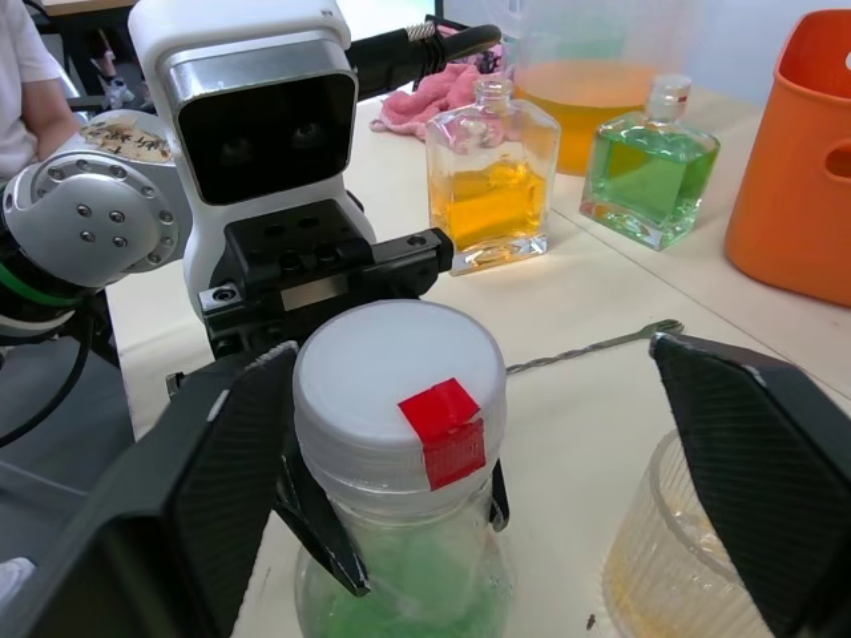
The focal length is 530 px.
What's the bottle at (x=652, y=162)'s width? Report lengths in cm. 9.8 centimeters
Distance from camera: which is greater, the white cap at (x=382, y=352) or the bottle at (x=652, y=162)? The bottle
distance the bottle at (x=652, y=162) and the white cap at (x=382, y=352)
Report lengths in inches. 15.6 inches
